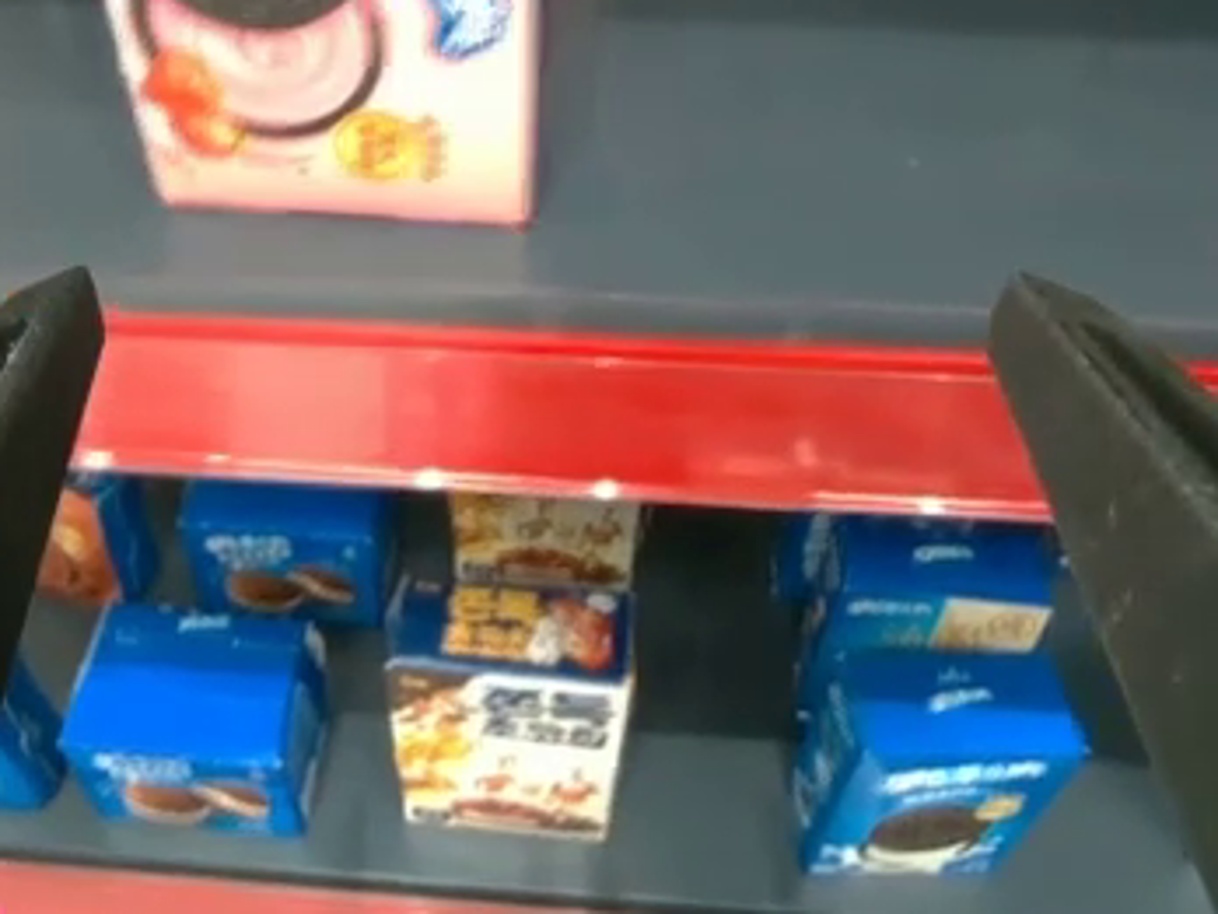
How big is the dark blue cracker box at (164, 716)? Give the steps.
Real span ≈ 12.4 cm
Edge pixels: (71, 706), (322, 733)
Apparent span = √((322 − 71)² + (733 − 706)²) = 252 px
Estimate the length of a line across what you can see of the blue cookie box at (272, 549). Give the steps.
Real span ≈ 11.5 cm
Edge pixels: (185, 542), (391, 559)
Apparent span = √((391 − 185)² + (559 − 542)²) = 207 px
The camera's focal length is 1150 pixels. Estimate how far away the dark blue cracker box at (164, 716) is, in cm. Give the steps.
Depth = focal length × real span / apparent span = 1150 × 12.4 / 252 = 56.6 cm
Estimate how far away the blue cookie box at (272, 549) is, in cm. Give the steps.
Depth = focal length × real span / apparent span = 1150 × 11.5 / 207 = 63.9 cm
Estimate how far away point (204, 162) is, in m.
0.29
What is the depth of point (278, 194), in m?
0.29
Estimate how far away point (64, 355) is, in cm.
11.7
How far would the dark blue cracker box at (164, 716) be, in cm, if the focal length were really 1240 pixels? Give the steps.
Depth = focal length × real span / apparent span = 1240 × 12.4 / 252 = 61.0 cm
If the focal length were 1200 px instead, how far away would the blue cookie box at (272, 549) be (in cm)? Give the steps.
Depth = focal length × real span / apparent span = 1200 × 11.5 / 207 = 66.7 cm
